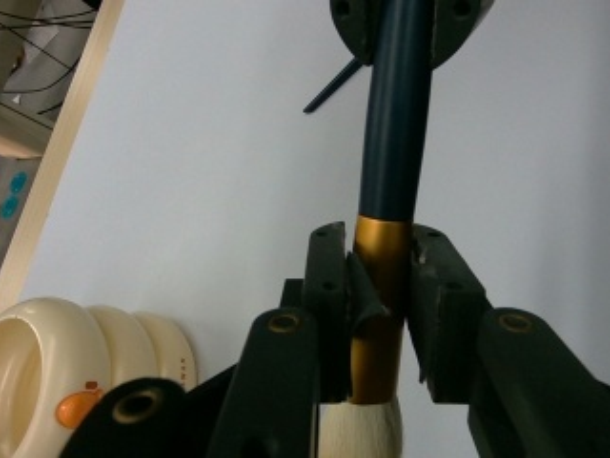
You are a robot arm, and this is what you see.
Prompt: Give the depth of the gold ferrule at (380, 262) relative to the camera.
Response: 3.3 inches

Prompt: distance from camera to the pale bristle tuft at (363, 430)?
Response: 3.4 inches

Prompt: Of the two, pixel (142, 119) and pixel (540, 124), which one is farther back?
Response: pixel (142, 119)

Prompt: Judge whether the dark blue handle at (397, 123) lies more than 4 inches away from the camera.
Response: no

